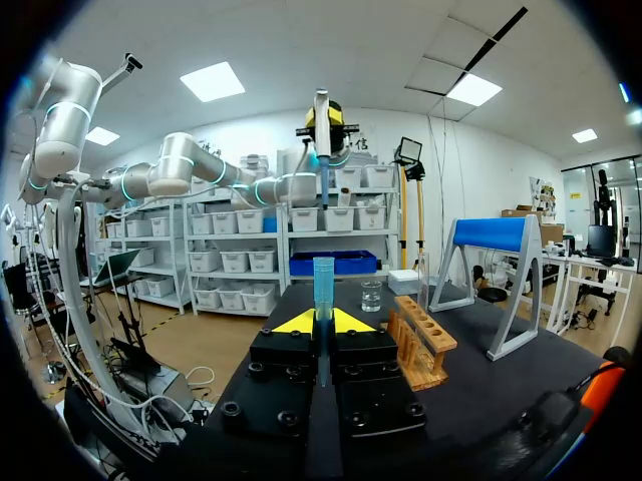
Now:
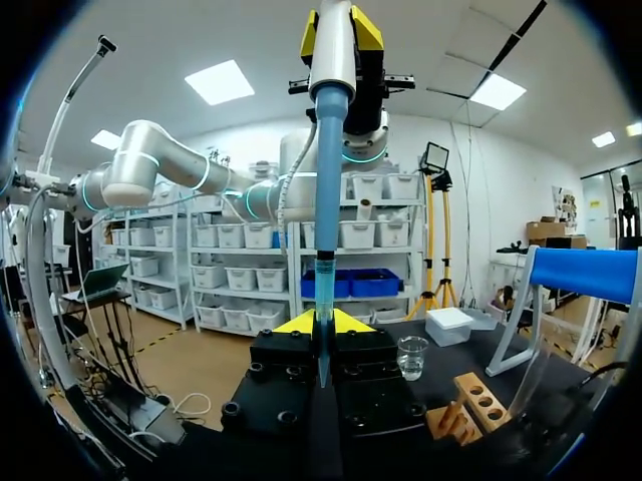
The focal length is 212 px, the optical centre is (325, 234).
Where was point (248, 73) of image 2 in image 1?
[240, 73]
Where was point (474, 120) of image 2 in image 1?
[451, 115]
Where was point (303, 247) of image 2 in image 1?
[290, 230]
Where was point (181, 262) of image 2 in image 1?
[178, 249]
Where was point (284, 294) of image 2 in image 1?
[274, 274]
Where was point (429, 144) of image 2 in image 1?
[403, 139]
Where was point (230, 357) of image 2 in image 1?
[227, 335]
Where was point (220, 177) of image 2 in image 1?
[232, 174]
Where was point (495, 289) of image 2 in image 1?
[469, 269]
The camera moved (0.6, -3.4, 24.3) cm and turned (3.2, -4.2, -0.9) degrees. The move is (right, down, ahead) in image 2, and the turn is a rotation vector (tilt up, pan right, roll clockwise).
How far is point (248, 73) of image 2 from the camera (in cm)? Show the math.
In image 1: (240, 73)
Lens distortion: too large to triangulate
Depth by eye ≈ 153.4 cm
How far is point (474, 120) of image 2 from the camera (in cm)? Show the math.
In image 1: (451, 115)
Lens distortion: too large to triangulate
Depth by eye ≈ 208.7 cm
